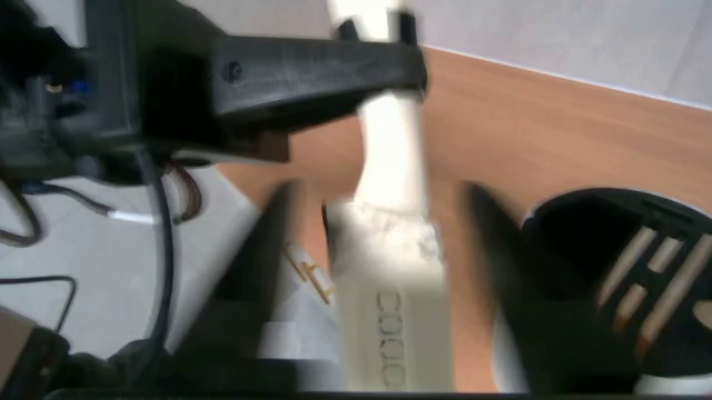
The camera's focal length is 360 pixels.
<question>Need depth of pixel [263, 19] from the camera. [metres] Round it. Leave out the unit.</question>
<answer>0.88</answer>
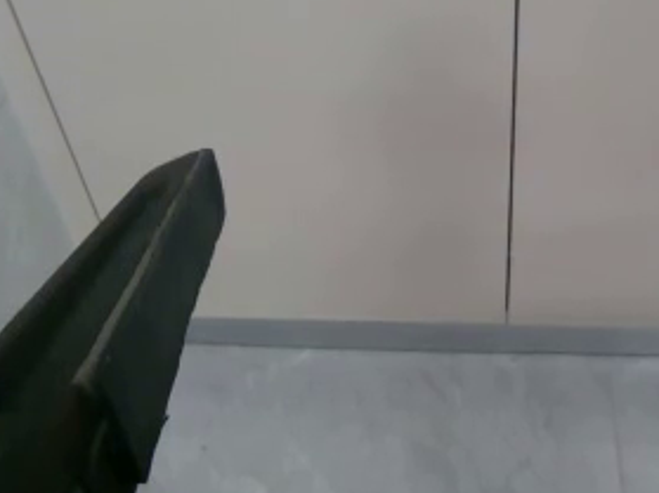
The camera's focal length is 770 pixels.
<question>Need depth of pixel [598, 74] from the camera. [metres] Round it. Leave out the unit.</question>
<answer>0.59</answer>
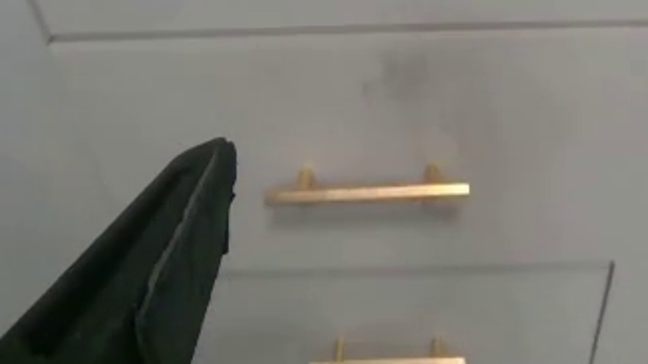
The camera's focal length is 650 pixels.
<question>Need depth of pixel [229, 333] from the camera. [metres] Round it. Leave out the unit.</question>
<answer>0.68</answer>
